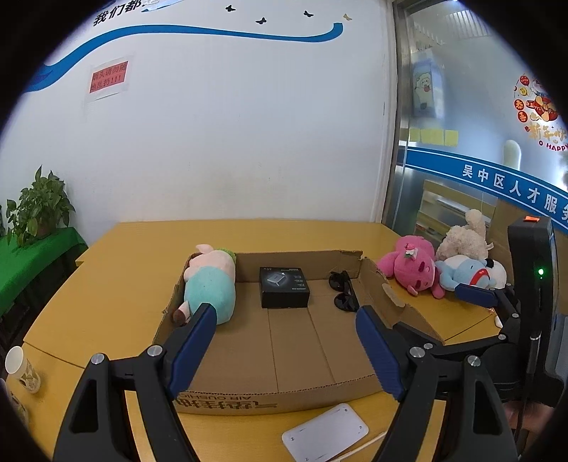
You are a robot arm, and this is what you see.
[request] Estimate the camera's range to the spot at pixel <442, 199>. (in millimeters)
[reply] about 743 millimeters
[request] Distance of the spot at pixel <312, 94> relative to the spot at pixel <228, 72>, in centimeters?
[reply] about 37.0 centimeters
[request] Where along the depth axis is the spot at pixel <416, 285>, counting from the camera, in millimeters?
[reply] about 497 millimeters
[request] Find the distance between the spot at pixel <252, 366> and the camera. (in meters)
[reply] about 0.307 meters
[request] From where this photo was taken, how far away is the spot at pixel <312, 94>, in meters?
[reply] about 0.775 meters
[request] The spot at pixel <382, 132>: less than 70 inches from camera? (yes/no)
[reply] yes
